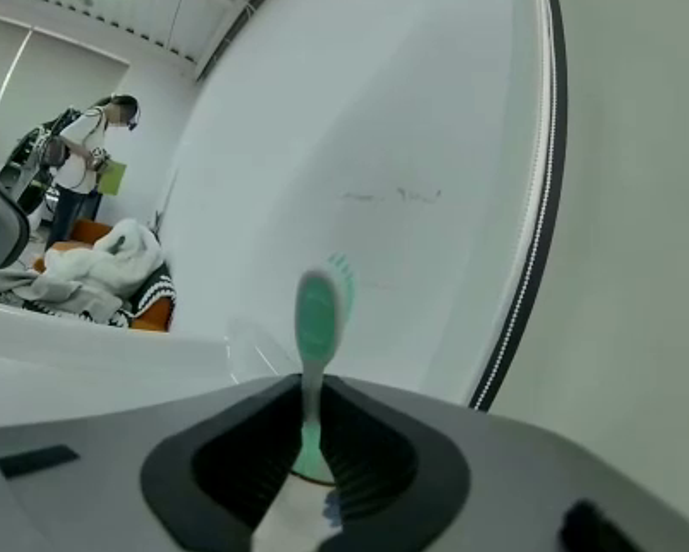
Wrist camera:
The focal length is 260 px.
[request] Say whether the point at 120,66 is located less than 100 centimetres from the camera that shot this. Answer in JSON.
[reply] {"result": false}
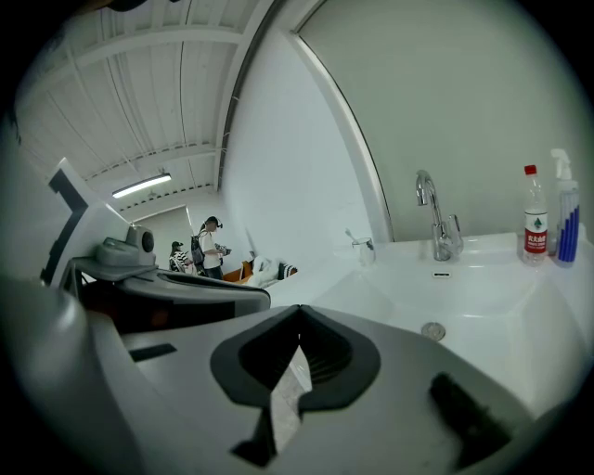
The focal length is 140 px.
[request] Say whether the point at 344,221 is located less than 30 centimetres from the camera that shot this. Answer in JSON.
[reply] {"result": false}
